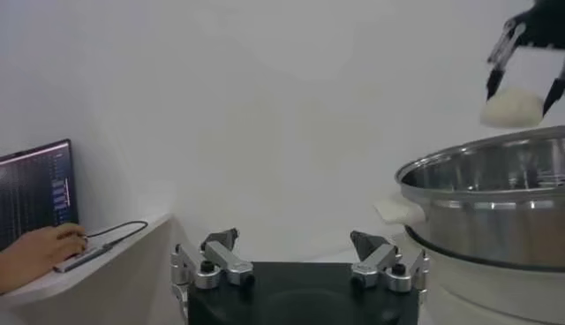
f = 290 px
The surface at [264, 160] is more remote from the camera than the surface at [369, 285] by 556 millimeters.
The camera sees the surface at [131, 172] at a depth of 743 millimeters.
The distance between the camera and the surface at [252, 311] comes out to 126 millimeters.
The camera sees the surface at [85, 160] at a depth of 755 millimeters.
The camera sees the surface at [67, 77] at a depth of 739 millimeters.
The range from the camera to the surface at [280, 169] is 700 millimeters.
